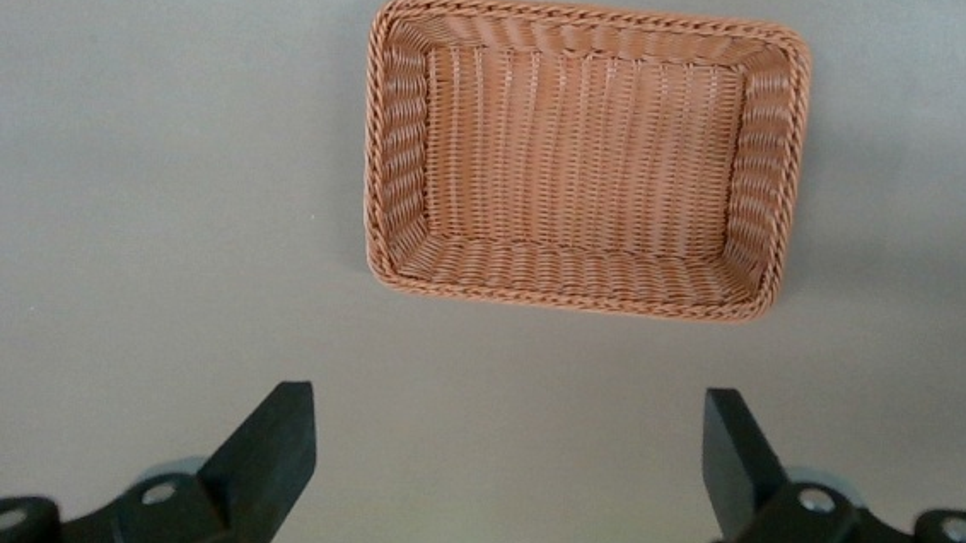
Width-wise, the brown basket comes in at twenty-four centimetres.
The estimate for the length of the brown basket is thirty-four centimetres.
